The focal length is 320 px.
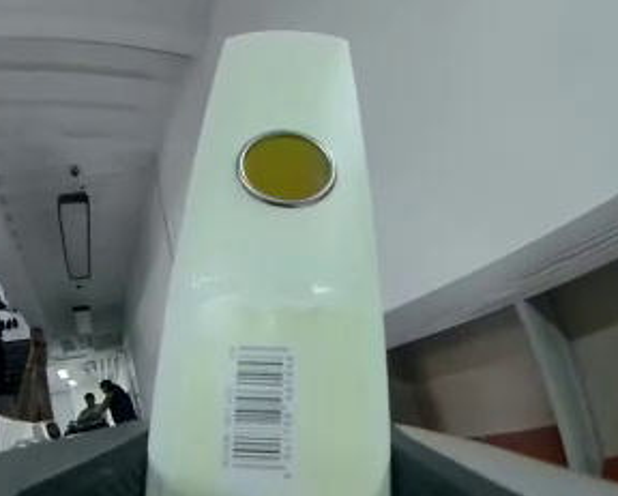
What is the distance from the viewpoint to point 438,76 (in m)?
0.523

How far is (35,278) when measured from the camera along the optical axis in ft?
9.250

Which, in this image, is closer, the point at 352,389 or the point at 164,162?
the point at 352,389

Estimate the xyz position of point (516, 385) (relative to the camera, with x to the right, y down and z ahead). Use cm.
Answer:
(33.5, 21.4, 44.9)

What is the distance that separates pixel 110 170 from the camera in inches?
82.20

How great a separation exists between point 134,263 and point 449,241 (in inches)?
134.70

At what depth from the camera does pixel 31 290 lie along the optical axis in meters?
2.853

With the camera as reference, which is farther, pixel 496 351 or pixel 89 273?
pixel 89 273

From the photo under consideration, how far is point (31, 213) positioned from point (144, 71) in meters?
1.567

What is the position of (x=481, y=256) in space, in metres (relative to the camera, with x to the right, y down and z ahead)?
(0.276, 0.011, 0.489)

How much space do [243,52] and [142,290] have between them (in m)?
3.158

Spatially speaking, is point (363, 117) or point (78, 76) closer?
point (363, 117)

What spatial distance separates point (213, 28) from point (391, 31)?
1.082 metres

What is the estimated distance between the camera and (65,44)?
3.982 feet

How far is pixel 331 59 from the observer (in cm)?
12.5

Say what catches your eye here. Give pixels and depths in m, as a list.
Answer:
- barcode label (260, 406): 0.074 m
- yellow round sticker (284, 168): 0.102 m

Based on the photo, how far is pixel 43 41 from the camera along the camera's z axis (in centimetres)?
114.1

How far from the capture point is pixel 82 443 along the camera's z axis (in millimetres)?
56
